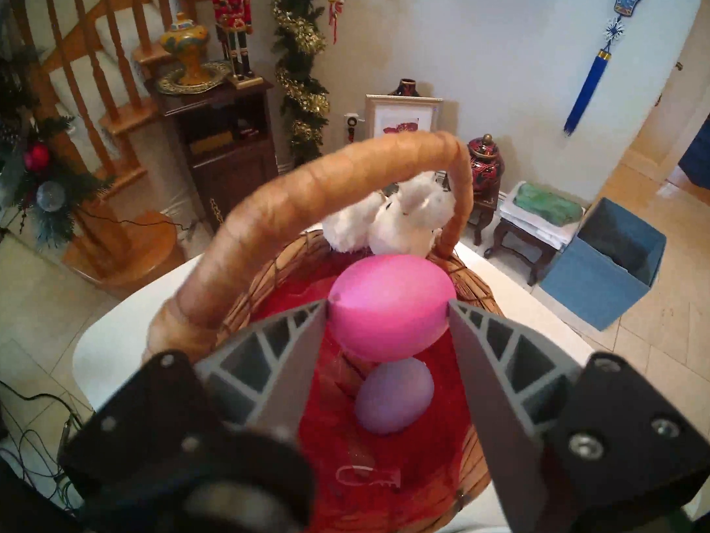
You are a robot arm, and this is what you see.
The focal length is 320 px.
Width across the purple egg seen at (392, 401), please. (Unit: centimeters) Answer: 5.2 centimeters
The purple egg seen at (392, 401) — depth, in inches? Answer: 7.0 inches
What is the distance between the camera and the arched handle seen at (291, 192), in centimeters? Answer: 6.9 centimeters
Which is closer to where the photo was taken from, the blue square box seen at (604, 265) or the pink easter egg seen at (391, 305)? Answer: the pink easter egg
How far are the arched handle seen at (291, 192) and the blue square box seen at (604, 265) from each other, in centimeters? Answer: 130.6 centimeters
